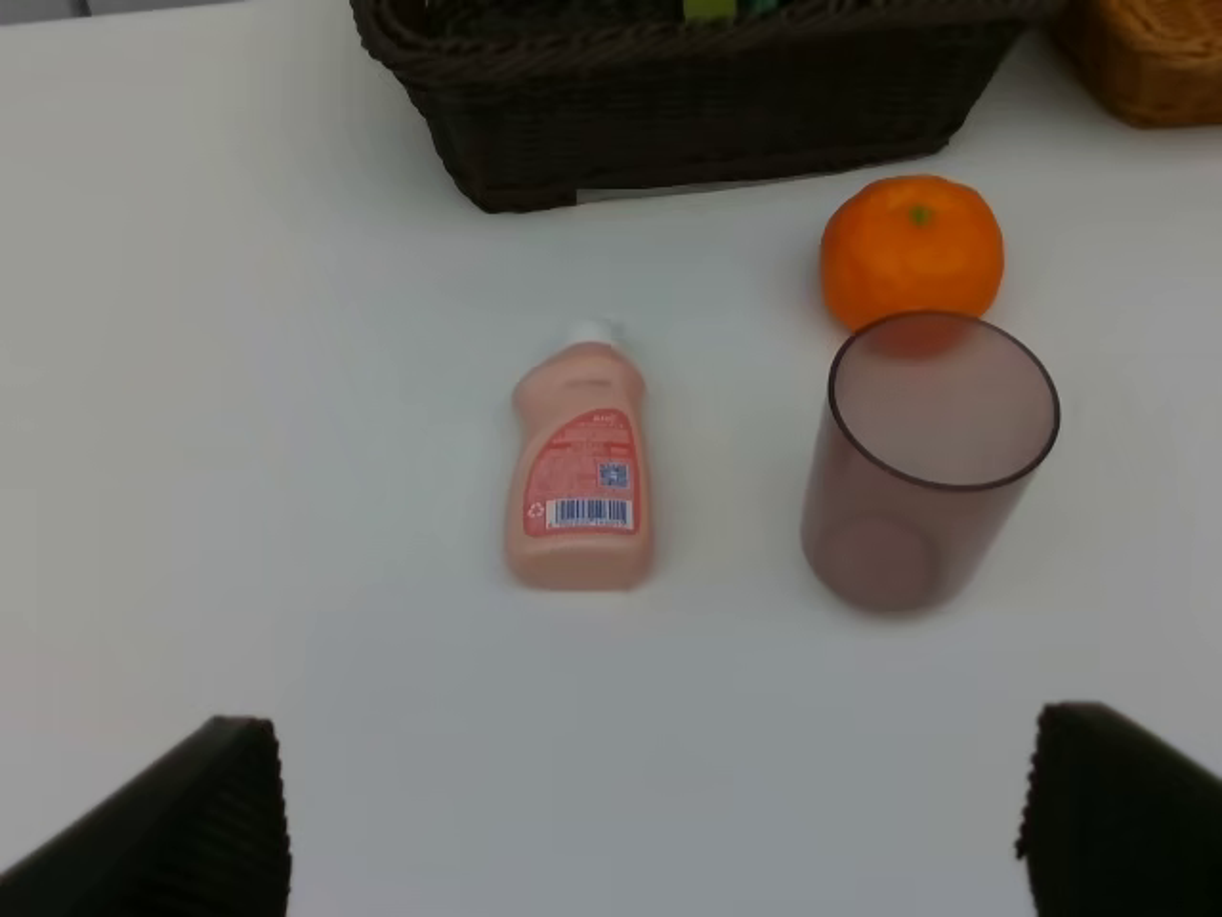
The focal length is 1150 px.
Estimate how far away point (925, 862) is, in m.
0.388
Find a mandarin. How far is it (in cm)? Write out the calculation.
Pixel: (911, 251)
Edge pixels: (822, 260), (1002, 238)
Span in the image = √((1002 - 822)² + (260 - 238)²) = 181 px
Physical span ≈ 7.2 cm
Distance from the camera = focal length × physical span / span in the image = 1150 × 7.2 / 181 = 45.7 cm
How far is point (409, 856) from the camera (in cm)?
38.0
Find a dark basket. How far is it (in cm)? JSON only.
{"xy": [669, 115], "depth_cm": 50.1}
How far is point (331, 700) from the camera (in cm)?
40.8
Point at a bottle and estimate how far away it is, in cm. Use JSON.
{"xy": [577, 488], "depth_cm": 41.9}
